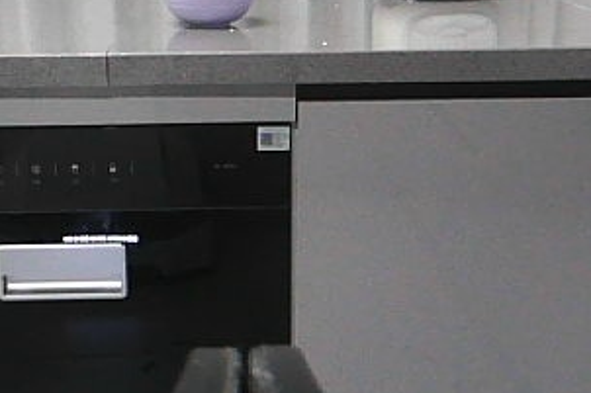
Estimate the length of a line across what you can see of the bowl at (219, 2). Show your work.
Real size ≈ 11.5 cm
Edges: (167, 2), (253, 2)
Apparent size = 253 − 167 = 86 px
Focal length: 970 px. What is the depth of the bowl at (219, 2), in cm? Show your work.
Distance = focal length × real size ÷ apparent size = 970 × 11.5 ÷ 86 = 129.7 cm
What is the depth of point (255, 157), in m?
1.19
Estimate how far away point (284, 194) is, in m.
1.21
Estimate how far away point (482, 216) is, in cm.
121.6
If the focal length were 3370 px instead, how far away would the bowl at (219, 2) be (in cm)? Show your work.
Distance = focal length × real size ÷ apparent size = 3370 × 11.5 ÷ 86 = 450.6 cm
